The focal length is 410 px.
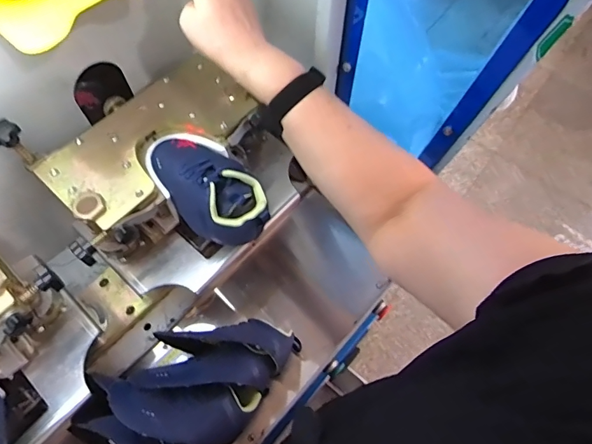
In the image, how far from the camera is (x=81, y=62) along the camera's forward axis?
54.2cm

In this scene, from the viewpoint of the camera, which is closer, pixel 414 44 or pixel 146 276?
pixel 146 276

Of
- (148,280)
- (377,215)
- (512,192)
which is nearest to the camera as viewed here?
(377,215)

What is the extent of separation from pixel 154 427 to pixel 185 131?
378 mm

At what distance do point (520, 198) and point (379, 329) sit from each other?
83.6 cm

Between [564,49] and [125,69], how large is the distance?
233.4 cm

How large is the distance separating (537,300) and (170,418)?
0.439 m

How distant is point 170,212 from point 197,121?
0.429 ft

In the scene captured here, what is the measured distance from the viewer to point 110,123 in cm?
56.2

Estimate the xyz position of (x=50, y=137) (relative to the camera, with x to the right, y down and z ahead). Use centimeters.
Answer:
(-32.0, -11.1, 54.0)

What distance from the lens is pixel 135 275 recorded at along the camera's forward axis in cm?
57.3

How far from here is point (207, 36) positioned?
0.411 meters

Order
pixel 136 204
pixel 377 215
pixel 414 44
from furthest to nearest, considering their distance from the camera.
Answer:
pixel 414 44 → pixel 136 204 → pixel 377 215

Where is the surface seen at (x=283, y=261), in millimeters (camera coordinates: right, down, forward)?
(-30, 96, 997)

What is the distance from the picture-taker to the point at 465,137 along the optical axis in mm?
478

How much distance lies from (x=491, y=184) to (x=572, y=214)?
342mm

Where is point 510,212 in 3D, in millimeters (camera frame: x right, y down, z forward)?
(867, -37, 1677)

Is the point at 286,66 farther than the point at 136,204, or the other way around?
the point at 136,204

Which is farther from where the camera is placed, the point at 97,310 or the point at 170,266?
the point at 97,310

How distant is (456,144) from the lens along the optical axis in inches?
19.31

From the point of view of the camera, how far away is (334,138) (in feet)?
1.347

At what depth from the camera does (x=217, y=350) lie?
588 mm

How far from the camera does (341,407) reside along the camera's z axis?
43.8 centimetres
